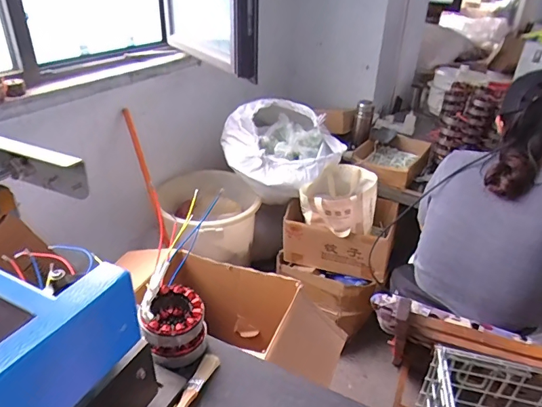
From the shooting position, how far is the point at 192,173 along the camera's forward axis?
5.969 ft

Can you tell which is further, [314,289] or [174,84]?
[174,84]

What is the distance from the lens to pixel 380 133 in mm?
1935

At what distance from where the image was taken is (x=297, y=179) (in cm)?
145.8

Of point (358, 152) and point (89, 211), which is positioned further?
point (358, 152)

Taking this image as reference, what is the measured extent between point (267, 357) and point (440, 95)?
1.483m

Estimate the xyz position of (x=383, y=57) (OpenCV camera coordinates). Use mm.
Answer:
(533, -694, 2050)

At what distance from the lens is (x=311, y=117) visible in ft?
5.148

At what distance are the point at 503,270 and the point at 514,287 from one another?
2.03 inches

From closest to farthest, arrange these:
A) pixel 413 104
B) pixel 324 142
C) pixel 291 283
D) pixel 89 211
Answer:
1. pixel 291 283
2. pixel 89 211
3. pixel 324 142
4. pixel 413 104

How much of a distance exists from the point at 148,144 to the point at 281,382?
4.553 feet

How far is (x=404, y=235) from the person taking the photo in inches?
64.86

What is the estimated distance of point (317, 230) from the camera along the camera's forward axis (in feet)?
4.767

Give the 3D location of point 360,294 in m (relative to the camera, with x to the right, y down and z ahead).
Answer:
(0.298, 0.302, 1.430)

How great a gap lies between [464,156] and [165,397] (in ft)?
2.706

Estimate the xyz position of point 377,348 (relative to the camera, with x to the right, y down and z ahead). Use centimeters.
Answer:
(36.8, 50.2, 149.5)

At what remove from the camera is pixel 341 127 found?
1849 mm

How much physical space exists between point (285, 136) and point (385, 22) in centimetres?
83.0

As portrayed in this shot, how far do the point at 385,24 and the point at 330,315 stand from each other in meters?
1.321

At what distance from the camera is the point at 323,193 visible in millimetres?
1533

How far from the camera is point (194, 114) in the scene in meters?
1.799

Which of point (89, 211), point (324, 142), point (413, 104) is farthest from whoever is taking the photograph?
point (413, 104)

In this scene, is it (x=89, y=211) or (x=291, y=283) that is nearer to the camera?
(x=291, y=283)
